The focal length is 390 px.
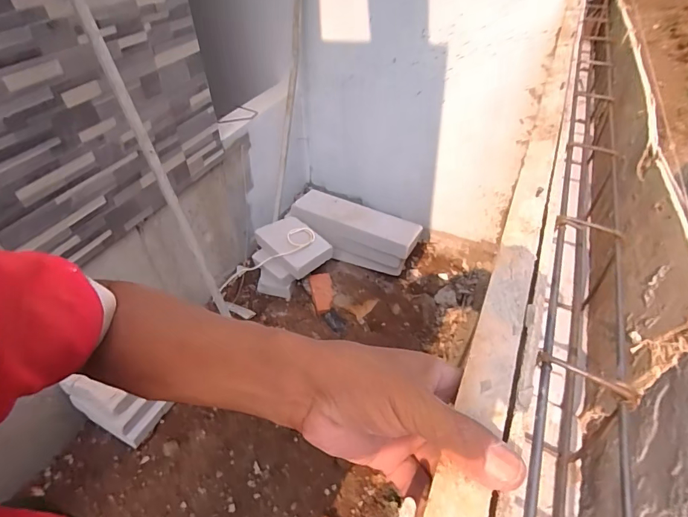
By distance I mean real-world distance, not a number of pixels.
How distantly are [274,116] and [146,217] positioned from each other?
70.9 cm

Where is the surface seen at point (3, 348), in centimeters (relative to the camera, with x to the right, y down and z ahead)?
(-18.0, 4.8, 20.9)

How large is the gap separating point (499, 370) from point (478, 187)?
1569 mm

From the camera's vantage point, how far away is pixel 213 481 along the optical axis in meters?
1.209

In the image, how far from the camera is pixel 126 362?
1.005ft

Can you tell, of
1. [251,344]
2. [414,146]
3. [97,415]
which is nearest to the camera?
[251,344]

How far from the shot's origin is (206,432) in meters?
1.302

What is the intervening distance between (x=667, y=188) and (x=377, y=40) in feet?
4.659

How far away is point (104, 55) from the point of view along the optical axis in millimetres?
936

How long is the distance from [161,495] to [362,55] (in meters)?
1.713

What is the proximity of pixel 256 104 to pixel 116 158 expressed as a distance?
2.356 feet

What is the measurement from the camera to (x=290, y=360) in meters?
0.247

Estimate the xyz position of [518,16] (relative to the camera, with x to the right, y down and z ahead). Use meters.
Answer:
(0.522, -0.724, 1.183)

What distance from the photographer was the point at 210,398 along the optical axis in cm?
28.0

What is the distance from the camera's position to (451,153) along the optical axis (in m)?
1.667

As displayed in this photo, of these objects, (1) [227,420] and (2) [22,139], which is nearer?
(2) [22,139]

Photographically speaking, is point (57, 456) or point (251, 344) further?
point (57, 456)

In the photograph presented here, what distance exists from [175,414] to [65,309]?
3.966ft

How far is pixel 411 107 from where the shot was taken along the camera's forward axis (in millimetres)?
1590

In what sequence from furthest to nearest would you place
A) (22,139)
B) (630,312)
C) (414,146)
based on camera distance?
(414,146)
(22,139)
(630,312)

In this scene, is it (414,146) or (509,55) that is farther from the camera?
(414,146)

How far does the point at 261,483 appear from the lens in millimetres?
1207

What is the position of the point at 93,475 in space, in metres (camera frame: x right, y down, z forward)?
(-0.757, 0.657, 1.195)
